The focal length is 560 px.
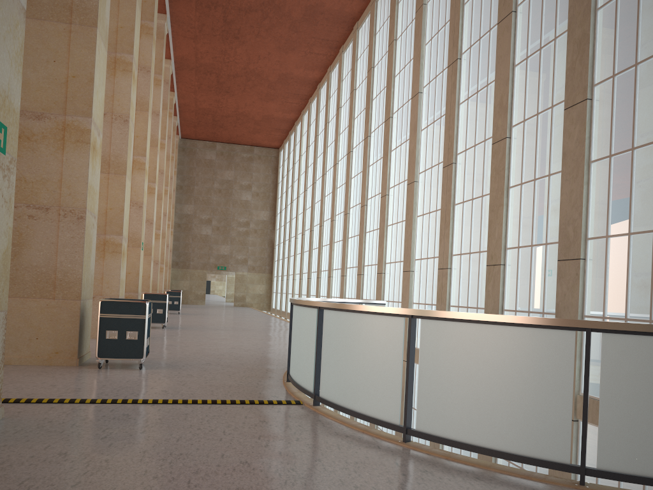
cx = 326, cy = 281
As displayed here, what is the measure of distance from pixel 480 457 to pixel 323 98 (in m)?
30.9

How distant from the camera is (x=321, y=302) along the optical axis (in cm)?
929

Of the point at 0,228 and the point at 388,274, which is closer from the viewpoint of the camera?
the point at 0,228

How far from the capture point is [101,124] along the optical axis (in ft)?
45.7

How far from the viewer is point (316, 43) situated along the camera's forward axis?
35.0 meters

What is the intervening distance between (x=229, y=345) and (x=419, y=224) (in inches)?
335

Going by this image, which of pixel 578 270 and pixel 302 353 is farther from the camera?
pixel 578 270

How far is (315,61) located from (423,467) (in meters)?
35.6

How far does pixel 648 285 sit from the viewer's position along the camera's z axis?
34.7 ft

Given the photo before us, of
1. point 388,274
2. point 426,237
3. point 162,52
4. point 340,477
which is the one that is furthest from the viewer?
point 162,52

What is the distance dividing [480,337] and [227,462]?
3.24 m

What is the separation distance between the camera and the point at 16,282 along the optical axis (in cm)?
1242

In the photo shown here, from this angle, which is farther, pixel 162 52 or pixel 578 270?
pixel 162 52

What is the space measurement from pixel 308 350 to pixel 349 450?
3169mm

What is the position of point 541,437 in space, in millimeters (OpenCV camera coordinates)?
(2369, 1714, 6231)

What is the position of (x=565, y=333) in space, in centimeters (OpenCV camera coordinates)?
(261, 56, 614)

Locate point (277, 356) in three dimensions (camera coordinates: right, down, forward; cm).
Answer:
(-143, 217, 1636)

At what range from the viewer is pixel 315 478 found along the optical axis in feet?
19.1

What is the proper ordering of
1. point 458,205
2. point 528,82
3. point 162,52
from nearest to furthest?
point 528,82
point 458,205
point 162,52

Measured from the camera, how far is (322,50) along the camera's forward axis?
35973 millimetres

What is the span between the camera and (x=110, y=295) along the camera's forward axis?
62.5ft

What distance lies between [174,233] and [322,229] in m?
26.1

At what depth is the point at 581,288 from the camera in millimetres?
12247
